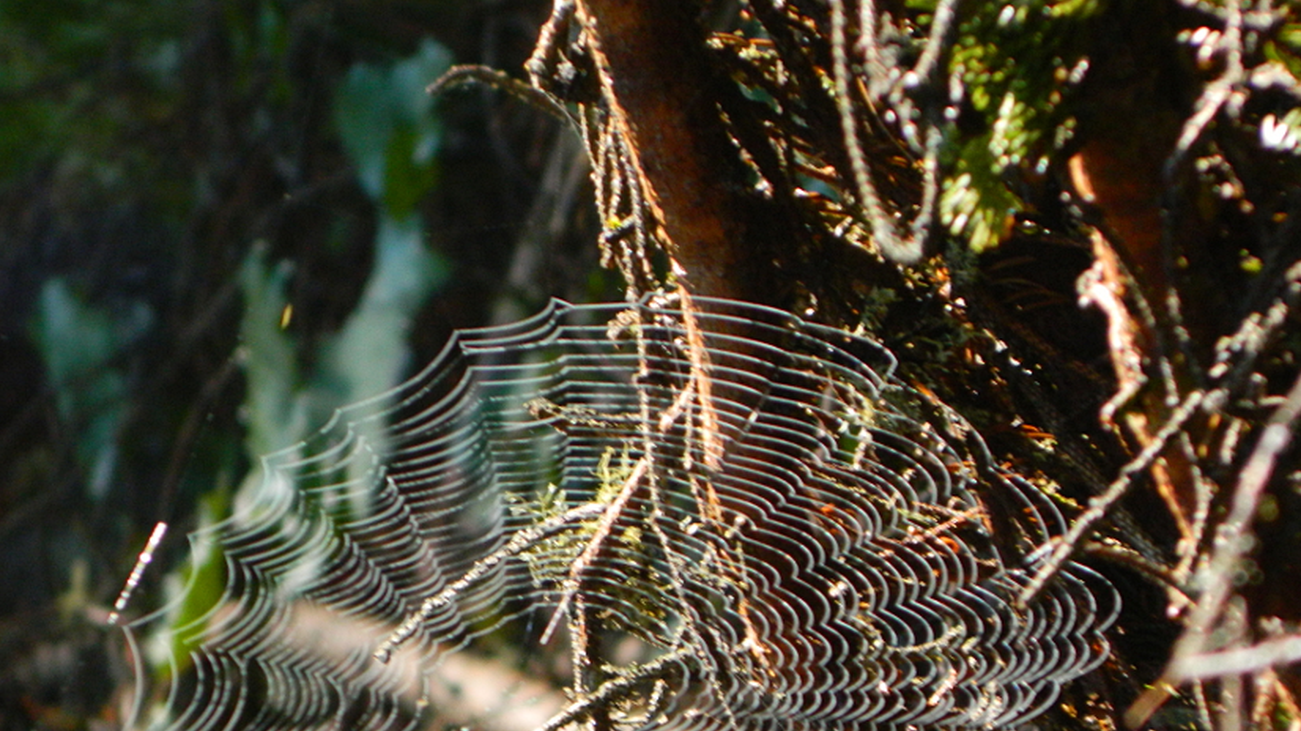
Operator: For a two-finger grasp, how wide is the green leaf located at x=392, y=126 (inches)?
Robot: 1.6 inches
Operator: Estimate how far from the lens the web spiral thread located at x=593, y=640 is. Report lengths in inches.
Robot: 18.4 inches
Operator: How far does the green leaf located at x=392, y=126 lie from the point of view of this shot (inches)?
Robot: 32.4 inches
